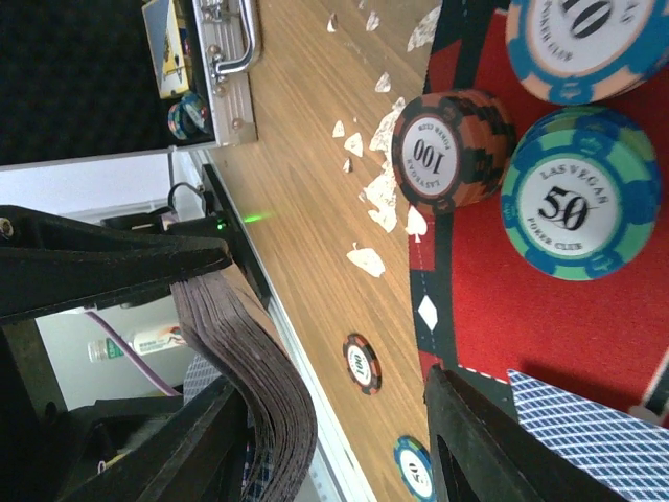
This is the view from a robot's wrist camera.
Which one is closer to the lens, the point at x=178, y=246 or the bent deck located at x=256, y=397, in this image? Reply in plain English.
The bent deck located at x=256, y=397 is in front.

Distance of the point at x=450, y=194 relative to the bent deck located at x=256, y=397? Reply in plain English.
Straight line: 87 mm.

how far is the point at x=22, y=211 from the point at x=544, y=431 in real life
Reply in plain English.
Around 187 mm.

Along the viewing direction, how far away is the point at x=22, y=211? Reply in plain English.
Close to 127 mm.

what depth is the point at x=450, y=194 at
Reply in plain English.
Looks like 133 mm.

camera to the point at x=632, y=159 distance pls
Reply in plain English.
I'd say 91 mm.

Is distance camera to the point at x=544, y=431 smaller than 64 mm?
No.

